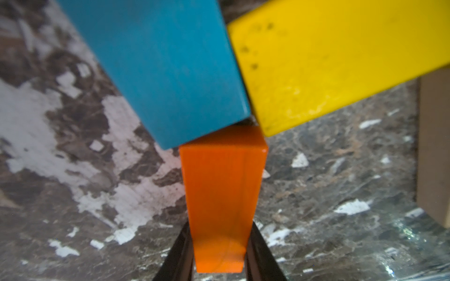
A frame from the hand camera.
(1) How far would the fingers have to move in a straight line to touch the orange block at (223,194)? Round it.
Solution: Distance is 5 centimetres.
